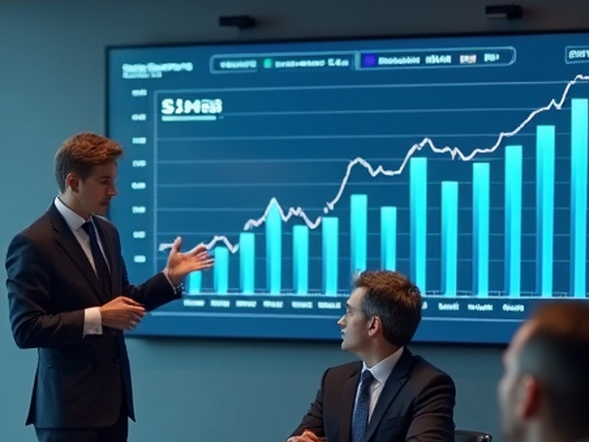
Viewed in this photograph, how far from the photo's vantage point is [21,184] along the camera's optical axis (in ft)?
26.0

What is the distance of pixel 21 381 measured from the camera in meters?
7.95

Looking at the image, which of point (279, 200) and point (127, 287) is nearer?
point (127, 287)

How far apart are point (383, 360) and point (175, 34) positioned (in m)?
3.20

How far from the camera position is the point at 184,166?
7.56 meters

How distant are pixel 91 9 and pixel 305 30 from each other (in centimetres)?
111

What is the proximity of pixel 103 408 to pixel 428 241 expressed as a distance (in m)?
2.23

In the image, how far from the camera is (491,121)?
284 inches

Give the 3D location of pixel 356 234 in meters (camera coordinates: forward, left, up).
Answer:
(7.35, -0.28, -0.06)

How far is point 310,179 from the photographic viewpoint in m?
7.43

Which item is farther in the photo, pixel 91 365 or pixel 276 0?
pixel 276 0

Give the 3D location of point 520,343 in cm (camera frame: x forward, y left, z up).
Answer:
(235, -33, -18)

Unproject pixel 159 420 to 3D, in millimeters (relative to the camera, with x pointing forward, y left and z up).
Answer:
(7647, 651, -965)

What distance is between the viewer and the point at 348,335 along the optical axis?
4.87 meters

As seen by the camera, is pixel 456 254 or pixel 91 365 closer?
pixel 91 365

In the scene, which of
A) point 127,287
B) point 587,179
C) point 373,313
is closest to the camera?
point 373,313

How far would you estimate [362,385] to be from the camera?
491 centimetres

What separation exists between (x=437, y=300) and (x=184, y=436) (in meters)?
1.41

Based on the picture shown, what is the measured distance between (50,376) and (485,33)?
2776 mm

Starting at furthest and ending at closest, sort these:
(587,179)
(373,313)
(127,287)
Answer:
(587,179) > (127,287) > (373,313)

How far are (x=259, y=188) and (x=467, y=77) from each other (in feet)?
3.51

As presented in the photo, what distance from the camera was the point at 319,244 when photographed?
24.2ft

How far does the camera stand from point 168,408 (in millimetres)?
7643
